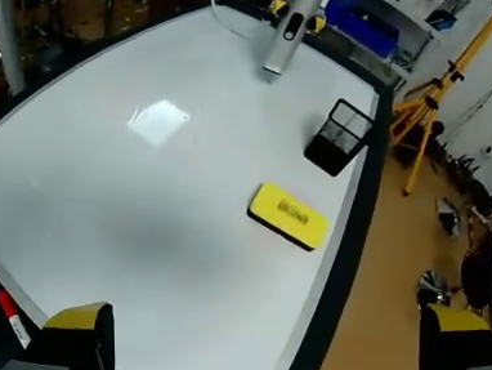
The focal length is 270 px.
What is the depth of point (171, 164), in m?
0.369
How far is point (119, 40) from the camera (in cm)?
47.5
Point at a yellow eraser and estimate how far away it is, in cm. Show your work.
Position in the image: (273, 208)
Opposite edges: (255, 196), (325, 239)
Size in the image = sqrt((325 - 255)^2 + (239 - 196)^2) = 82 px
Actual size ≈ 11.3 cm
Depth = focal length * actual size / size in the image = 270 * 11.3 / 82 = 37.2 cm
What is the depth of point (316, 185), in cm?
44.4
